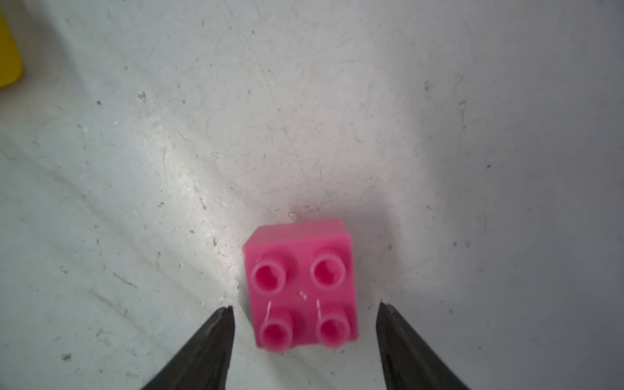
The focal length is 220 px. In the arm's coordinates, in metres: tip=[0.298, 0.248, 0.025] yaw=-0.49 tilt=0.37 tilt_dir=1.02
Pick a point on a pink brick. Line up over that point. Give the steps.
Pink brick: pixel (301, 287)
Spot straight below the gripper: (303, 305)
Error right in the picture ≈ -0.002 m
Error up in the picture ≈ 0.024 m
Picture right, in the arm's axes = (cos(yaw), sin(yaw)) = (cos(-0.49), sin(-0.49)) = (0.882, -0.471)
Picture up, in the arm's axes = (-sin(yaw), cos(yaw)) = (0.471, 0.882)
Move = error right · picture right + error up · picture up = -0.002 · (0.882, -0.471) + 0.024 · (0.471, 0.882) = (0.010, 0.022) m
New position = tip + move = (0.298, 0.248) + (0.010, 0.022) = (0.308, 0.270) m
Distance to move = √(0.010² + 0.022²) = 0.024 m
Lined up before the move (within 0.02 m)? 0.024 ≥ 0.02, so no
